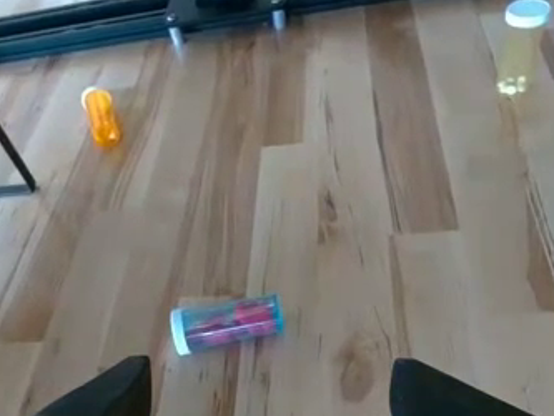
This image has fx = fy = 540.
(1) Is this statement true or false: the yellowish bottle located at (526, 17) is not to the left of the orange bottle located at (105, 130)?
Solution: True
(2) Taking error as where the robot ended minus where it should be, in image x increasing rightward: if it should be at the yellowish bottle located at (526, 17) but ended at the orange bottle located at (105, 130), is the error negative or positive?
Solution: Negative
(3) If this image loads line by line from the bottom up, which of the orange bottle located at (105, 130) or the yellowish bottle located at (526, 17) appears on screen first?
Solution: The orange bottle
